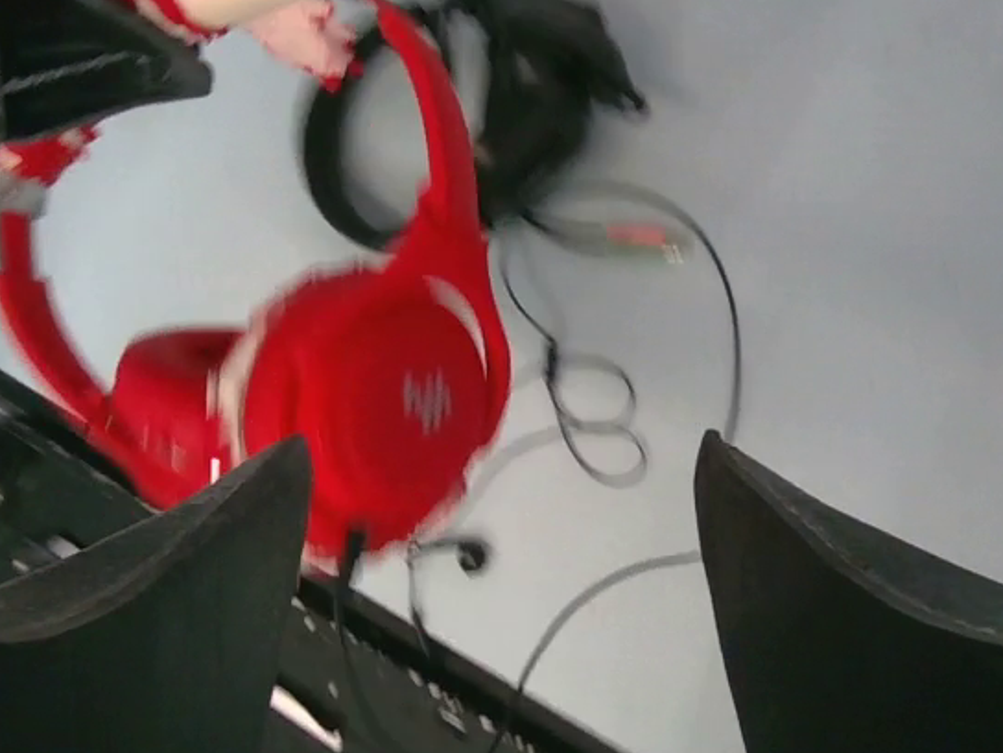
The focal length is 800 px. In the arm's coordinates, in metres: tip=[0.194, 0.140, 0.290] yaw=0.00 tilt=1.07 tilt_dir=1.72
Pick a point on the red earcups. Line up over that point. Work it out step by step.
Red earcups: pixel (386, 382)
Spot straight below the gripper: (647, 476)
Gap right in the picture ≈ -0.041 m
Gap up in the picture ≈ 0.020 m
Picture right, in the arm's axes = (cos(yaw), sin(yaw)) = (cos(0.00), sin(0.00)) = (1.000, 0.000)
Picture up, in the arm's axes = (-sin(yaw), cos(yaw)) = (0.000, 1.000)
Move = gap right × picture right + gap up × picture up = -0.041 × (1.000, 0.000) + 0.020 × (0.000, 1.000) = (-0.041, 0.020) m
New position = tip + move = (0.194, 0.140) + (-0.041, 0.020) = (0.153, 0.160) m
Length of the move = √((-0.041)² + 0.020²) = 0.046 m
Lined up before moving (within 0.02 m)? 0.046 ≥ 0.02, so no
